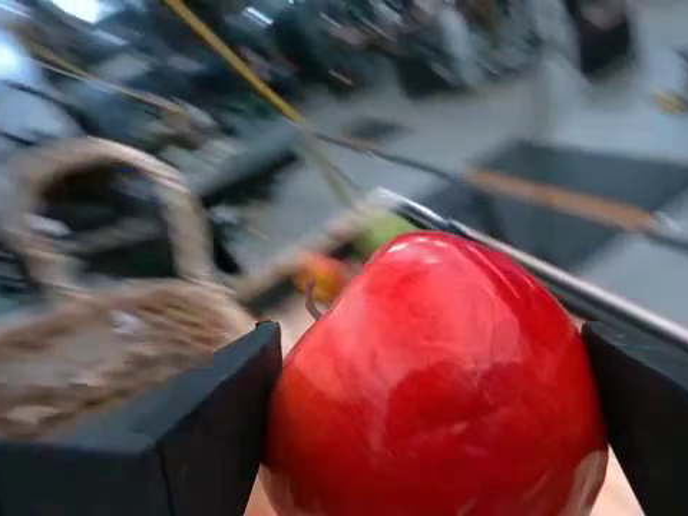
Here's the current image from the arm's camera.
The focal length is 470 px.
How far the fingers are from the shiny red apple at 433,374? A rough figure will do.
~3 centimetres
